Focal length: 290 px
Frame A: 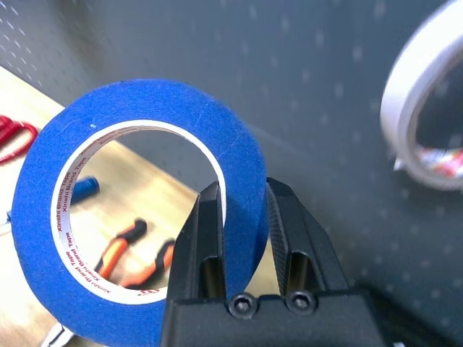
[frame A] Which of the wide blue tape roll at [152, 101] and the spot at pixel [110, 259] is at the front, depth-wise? the wide blue tape roll at [152, 101]
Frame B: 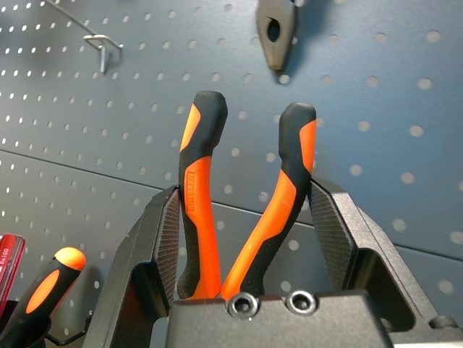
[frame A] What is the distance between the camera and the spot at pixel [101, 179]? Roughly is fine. approx. 33cm
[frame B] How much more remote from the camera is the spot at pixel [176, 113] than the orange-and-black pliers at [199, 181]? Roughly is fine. approx. 8cm
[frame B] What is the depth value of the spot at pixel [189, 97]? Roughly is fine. approx. 20cm
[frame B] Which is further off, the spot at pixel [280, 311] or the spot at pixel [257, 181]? the spot at pixel [257, 181]
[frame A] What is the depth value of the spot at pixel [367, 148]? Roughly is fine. approx. 23cm
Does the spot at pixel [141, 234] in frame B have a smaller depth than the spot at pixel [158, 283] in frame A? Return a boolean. true
